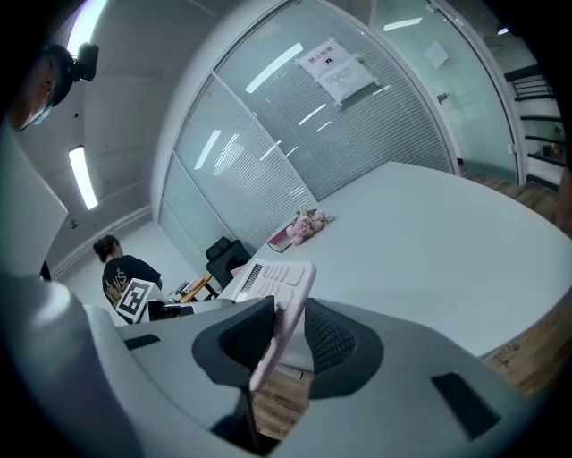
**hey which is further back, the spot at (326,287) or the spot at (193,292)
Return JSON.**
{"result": "spot at (193,292)"}

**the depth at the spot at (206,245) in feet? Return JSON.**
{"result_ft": 6.8}

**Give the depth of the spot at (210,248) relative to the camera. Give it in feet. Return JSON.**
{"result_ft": 5.0}

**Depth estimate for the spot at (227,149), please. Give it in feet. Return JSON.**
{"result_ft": 3.7}

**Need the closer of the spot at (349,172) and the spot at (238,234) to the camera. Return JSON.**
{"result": "spot at (349,172)"}

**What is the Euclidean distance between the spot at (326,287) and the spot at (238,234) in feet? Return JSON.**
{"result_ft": 5.1}

